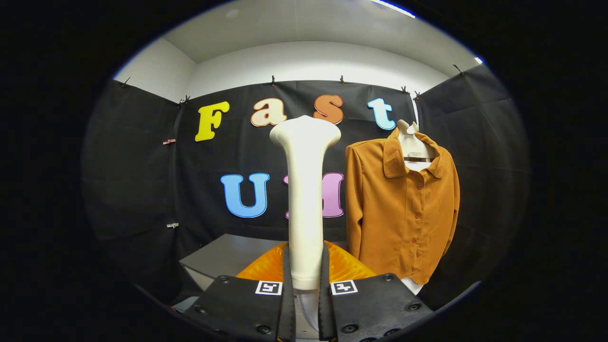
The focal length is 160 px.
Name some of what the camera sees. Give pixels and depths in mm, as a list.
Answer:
- grey box-shaped stand (223, 259): 390 mm
- cream garment steamer (304, 190): 128 mm
- white mannequin torso (409, 137): 401 mm

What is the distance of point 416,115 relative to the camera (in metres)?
0.976

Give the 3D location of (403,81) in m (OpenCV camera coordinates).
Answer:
(0.886, -1.023, 0.967)

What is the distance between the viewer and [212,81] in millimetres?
901

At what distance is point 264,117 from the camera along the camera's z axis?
91.3 centimetres

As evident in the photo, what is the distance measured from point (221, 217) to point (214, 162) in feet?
1.361

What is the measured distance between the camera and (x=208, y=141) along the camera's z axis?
86.7 cm

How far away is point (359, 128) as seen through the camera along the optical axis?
3.090 ft

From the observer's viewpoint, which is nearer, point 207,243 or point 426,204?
point 426,204

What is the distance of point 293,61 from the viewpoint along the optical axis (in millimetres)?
948

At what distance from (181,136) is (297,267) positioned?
1.272 meters

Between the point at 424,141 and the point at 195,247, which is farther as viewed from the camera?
the point at 195,247

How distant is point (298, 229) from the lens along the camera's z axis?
0.384ft

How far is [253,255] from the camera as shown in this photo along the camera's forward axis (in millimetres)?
446

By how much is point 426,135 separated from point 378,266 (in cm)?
111.7

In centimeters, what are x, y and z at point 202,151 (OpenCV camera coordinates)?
(-71.1, -19.7, 86.3)

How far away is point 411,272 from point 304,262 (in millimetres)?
539

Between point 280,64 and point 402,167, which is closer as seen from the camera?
point 402,167
